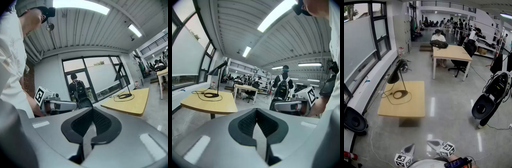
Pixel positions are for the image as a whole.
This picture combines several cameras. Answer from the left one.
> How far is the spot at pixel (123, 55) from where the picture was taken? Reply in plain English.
Roughly 8.1 feet.
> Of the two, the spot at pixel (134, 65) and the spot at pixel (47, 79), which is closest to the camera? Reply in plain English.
It's the spot at pixel (47, 79).
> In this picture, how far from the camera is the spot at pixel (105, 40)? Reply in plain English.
About 5.7 feet.
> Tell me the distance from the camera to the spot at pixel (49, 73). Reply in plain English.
About 5.3 feet.
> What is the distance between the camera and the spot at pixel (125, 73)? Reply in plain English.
Looks like 8.3 feet.
